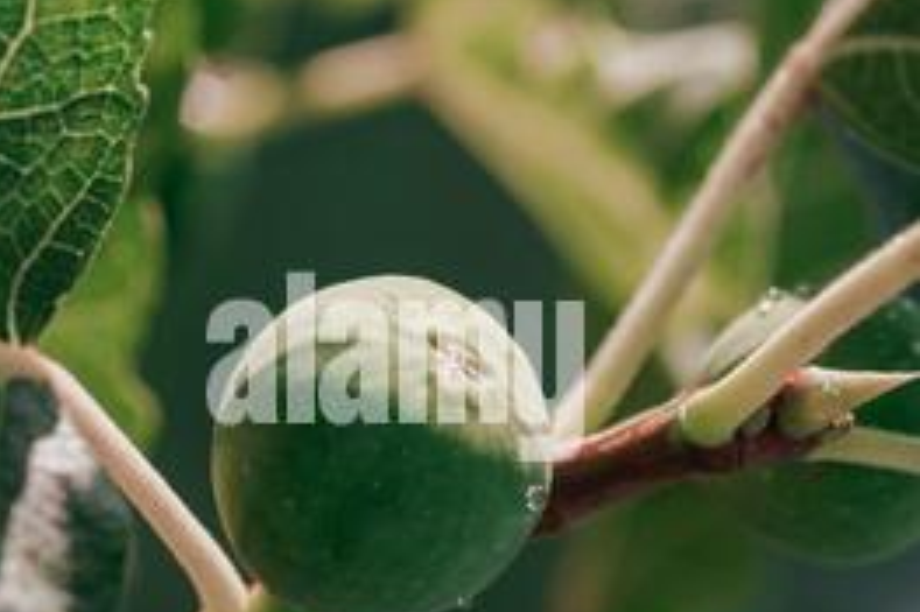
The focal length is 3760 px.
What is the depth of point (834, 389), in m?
0.336
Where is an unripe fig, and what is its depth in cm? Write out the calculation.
Pixel: (383, 452)
Opposite edges: (306, 610), (456, 295)
Apparent size = √((456 − 306)² + (610 − 295)²) = 349 px
Actual size ≈ 3.0 cm
Depth = focal length × actual size / apparent size = 3760 × 3.0 / 349 = 32.3 cm
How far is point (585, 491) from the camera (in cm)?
33.9
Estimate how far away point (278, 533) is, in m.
0.323
